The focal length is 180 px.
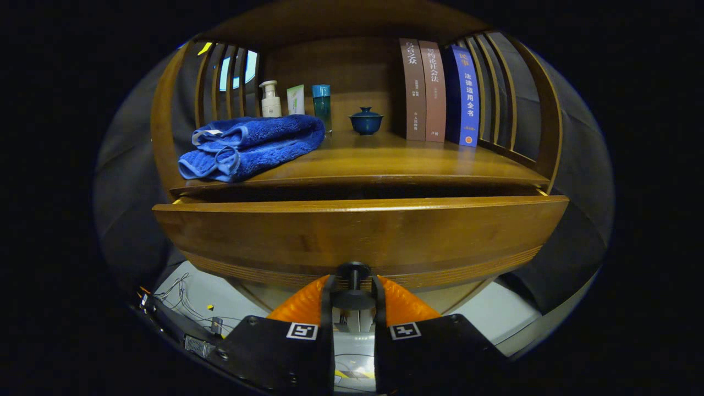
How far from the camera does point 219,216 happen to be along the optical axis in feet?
0.36

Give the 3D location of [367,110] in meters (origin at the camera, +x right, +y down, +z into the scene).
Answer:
(0.023, -0.224, 0.322)

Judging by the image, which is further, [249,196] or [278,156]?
[278,156]

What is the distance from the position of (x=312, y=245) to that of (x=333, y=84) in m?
0.46

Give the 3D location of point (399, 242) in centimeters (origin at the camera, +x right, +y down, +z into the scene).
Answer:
(2.9, 2.8, 11.6)

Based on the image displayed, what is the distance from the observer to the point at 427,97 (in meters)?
0.24

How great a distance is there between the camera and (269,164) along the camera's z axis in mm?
169

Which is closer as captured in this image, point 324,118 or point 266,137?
point 266,137

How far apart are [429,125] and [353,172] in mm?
230

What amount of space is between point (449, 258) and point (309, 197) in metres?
0.13

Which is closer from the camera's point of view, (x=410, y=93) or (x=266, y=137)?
(x=266, y=137)

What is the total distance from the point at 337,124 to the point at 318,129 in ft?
0.68

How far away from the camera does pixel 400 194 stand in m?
0.15

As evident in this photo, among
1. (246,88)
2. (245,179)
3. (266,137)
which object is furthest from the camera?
(246,88)

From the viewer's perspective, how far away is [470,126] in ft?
0.83

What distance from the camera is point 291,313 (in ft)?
0.26

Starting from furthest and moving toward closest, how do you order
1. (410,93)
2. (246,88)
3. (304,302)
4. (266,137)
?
(246,88) > (410,93) > (266,137) > (304,302)

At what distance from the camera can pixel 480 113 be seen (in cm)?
25.9

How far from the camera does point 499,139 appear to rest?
234 mm

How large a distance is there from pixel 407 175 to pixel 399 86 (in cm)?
39.4

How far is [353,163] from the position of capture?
0.17 m

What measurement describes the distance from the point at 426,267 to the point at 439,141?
0.27m

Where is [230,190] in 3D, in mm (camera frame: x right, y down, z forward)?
(-127, -18, 149)
